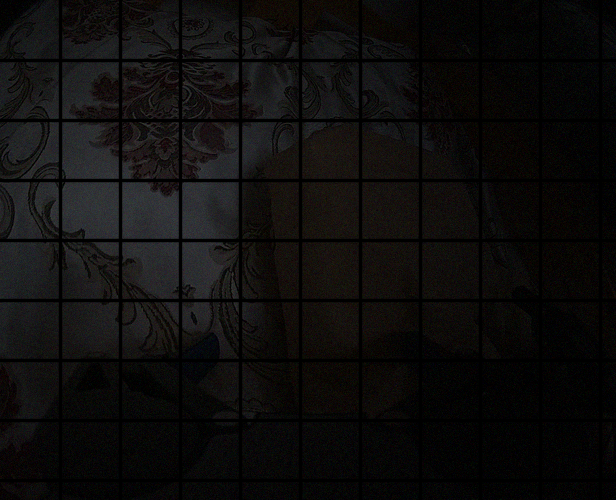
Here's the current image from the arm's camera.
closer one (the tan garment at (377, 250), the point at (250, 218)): The tan garment at (377, 250).
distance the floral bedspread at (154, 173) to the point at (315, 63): 275 mm.
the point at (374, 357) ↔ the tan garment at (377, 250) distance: 63 mm.
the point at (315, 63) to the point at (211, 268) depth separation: 137 mm.
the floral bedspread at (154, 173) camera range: 179 mm.
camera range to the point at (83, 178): 143 mm.
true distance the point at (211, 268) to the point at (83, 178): 116 mm.
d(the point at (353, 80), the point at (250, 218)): 265 mm.
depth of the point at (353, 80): 327 mm.
